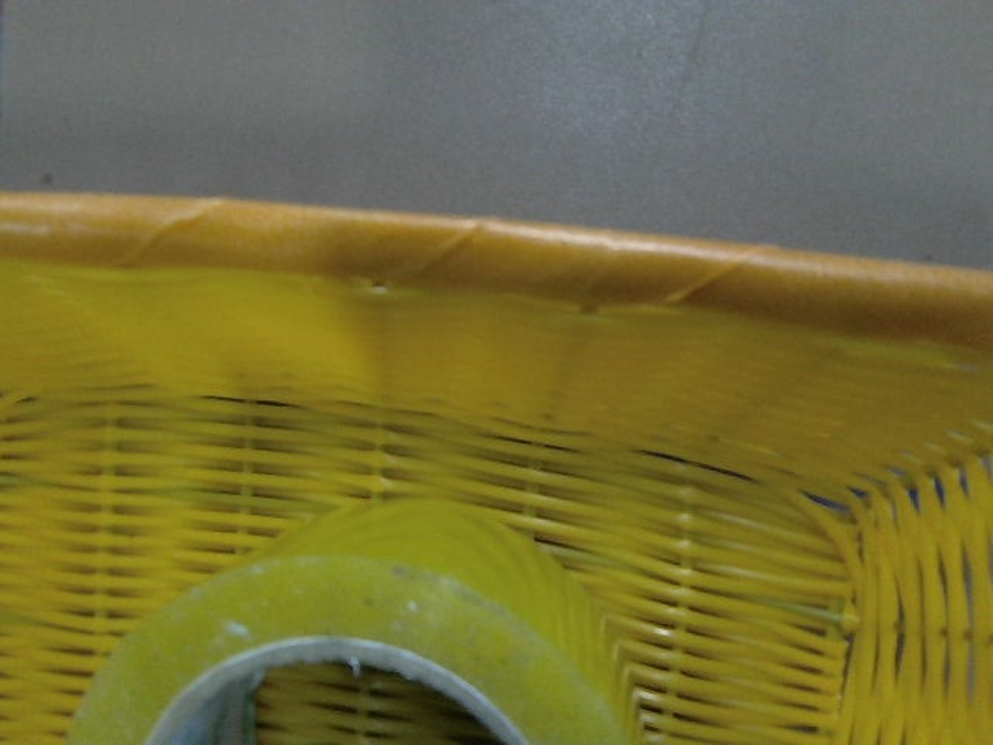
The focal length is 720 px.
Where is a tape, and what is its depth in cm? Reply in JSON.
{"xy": [422, 590], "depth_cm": 12.3}
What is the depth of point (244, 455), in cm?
17.5
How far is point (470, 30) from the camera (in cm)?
18.6
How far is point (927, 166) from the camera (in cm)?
17.8
